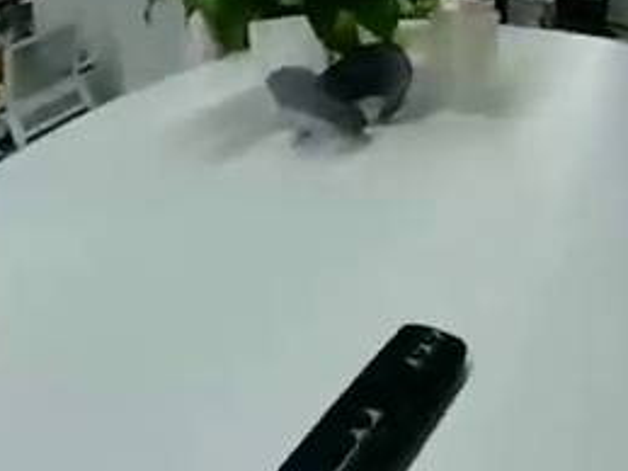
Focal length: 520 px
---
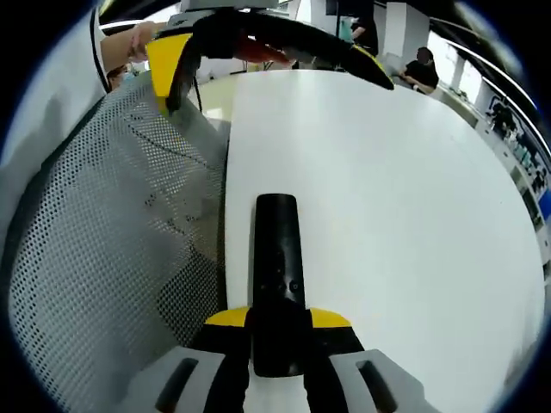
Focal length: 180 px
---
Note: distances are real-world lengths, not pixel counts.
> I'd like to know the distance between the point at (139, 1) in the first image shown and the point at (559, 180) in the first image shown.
About 2.400 meters
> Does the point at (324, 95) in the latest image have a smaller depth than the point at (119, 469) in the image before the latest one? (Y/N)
N
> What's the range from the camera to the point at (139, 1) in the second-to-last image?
About 2.232 meters
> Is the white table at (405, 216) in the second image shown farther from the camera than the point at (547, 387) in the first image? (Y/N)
N
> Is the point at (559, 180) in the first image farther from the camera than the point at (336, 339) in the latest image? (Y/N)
Y
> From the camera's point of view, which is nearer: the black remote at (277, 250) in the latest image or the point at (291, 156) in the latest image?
The black remote at (277, 250) in the latest image
